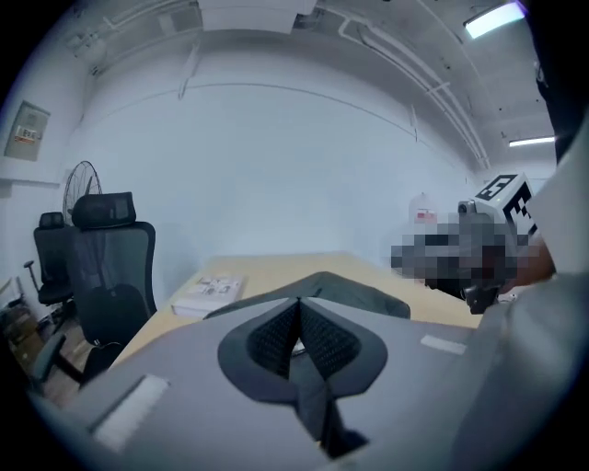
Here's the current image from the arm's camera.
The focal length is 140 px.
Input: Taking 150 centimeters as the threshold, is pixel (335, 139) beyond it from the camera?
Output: No.
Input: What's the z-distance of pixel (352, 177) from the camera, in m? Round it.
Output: 1.03 meters.
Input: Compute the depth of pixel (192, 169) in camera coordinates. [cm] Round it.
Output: 76 centimeters.
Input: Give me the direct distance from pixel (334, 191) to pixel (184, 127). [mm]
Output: 1208 millimeters.
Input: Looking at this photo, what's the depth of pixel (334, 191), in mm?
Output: 1009 millimeters.
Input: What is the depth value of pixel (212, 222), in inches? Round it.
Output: 33 inches.
